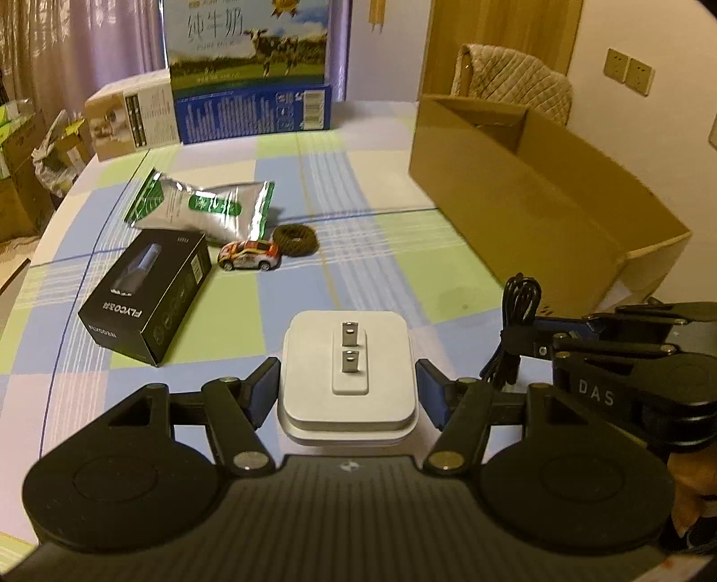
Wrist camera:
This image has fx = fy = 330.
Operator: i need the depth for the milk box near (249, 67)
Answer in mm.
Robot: 454
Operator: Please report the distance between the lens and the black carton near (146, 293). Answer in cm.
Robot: 23.8
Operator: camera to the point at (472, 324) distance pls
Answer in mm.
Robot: 293
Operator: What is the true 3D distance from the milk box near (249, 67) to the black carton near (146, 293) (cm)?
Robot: 42.7
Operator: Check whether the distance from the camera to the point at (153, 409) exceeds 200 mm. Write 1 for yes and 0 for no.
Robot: 0
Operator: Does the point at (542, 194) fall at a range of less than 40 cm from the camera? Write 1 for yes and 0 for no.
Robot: 1
